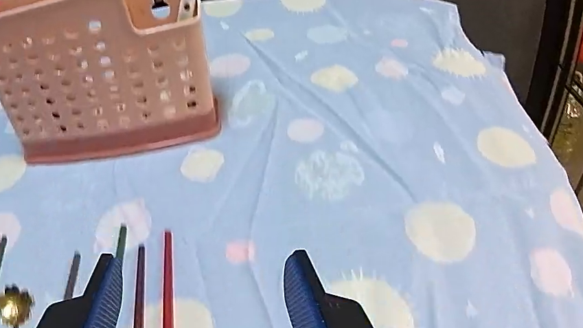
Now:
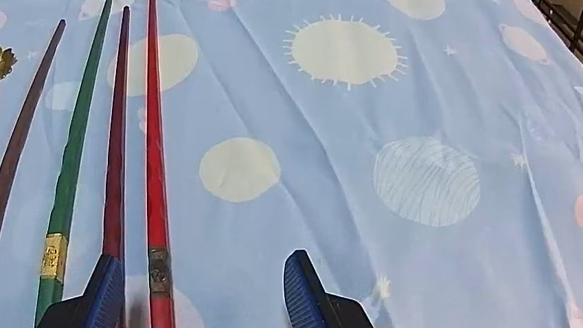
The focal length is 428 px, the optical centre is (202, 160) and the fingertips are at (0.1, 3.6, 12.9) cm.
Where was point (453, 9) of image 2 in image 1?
[484, 238]
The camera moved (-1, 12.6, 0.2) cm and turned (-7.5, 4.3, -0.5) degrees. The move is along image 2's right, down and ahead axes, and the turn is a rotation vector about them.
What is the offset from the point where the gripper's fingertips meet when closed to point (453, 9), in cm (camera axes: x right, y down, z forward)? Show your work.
Match in image 1: (484, 238)
Lens distortion: too large to triangulate
Depth ≈ 24.7 cm
Right of the camera ≈ 17.5 cm
Down from the camera ≈ -10.5 cm
From the fingertips = (right, down, depth) - fingertips = (17.5, -10.5, 24.7) - (0.1, 3.6, 12.9) = (17.4, -14.1, 11.8) cm
Between the fingers? no
